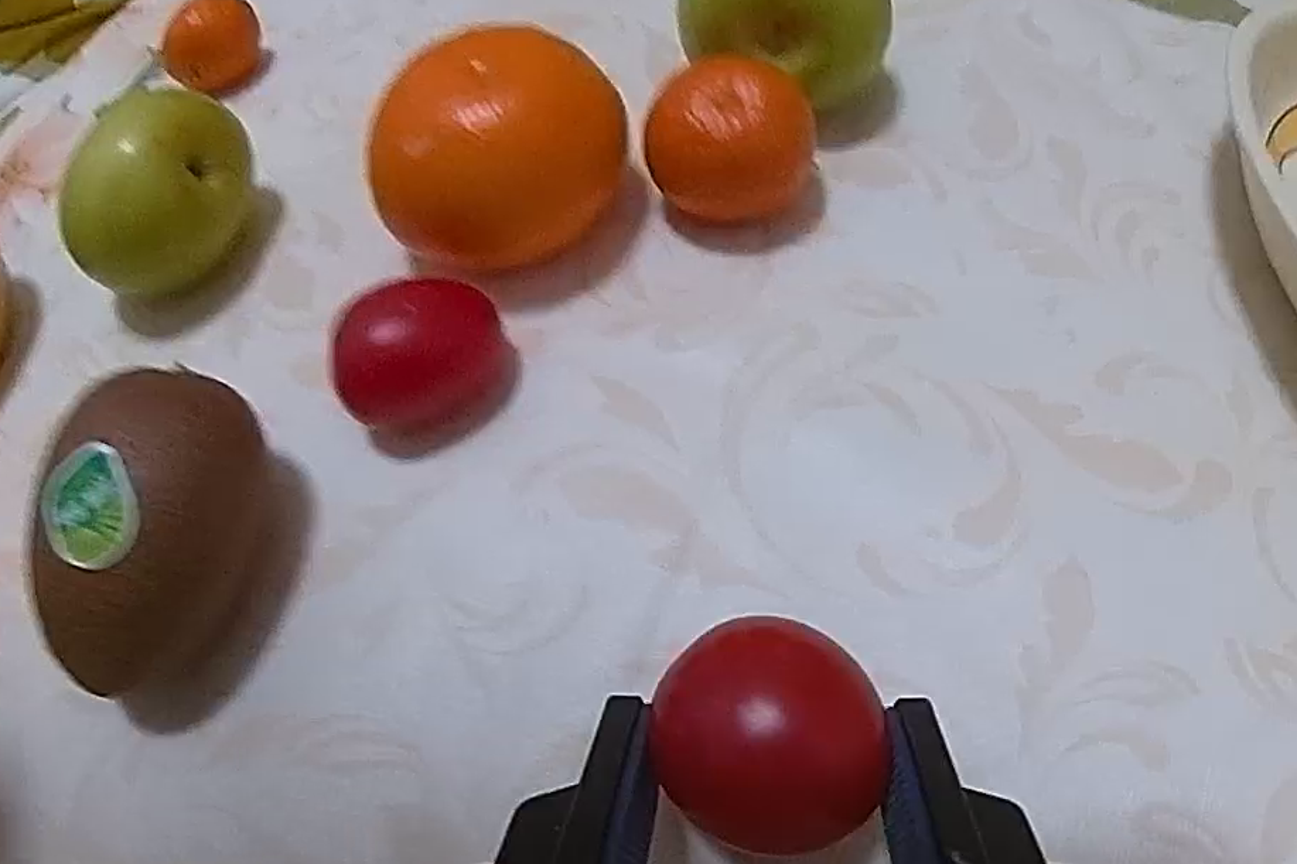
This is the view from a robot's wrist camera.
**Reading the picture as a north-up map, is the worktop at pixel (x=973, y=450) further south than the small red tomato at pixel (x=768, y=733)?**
no

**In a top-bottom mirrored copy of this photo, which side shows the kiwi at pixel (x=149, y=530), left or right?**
left

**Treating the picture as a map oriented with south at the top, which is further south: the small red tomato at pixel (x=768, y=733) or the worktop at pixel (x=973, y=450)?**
the worktop

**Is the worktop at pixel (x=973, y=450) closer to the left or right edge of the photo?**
right

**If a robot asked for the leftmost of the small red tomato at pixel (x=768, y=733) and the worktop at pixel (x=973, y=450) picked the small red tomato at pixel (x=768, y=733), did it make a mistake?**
no

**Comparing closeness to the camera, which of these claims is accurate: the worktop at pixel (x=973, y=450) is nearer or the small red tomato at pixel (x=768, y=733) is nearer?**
the small red tomato is nearer

